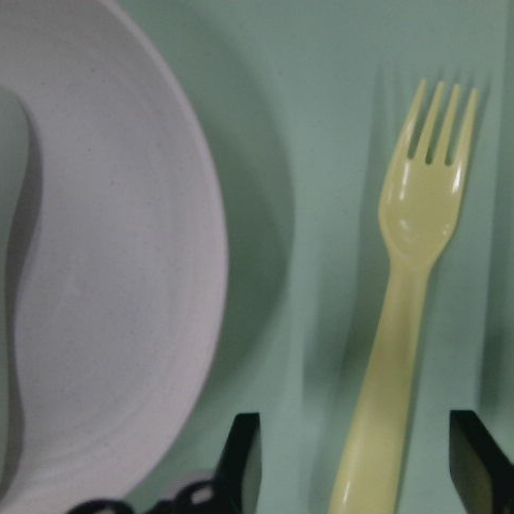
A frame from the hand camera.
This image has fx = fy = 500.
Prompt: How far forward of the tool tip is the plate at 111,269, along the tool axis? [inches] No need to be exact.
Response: 1

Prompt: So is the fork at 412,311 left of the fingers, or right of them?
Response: right

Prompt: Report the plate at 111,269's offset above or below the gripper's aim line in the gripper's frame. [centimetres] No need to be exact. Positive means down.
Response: -5

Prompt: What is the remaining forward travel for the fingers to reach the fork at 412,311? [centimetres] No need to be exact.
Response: 1

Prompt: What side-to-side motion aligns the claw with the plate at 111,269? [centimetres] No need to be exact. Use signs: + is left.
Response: 9

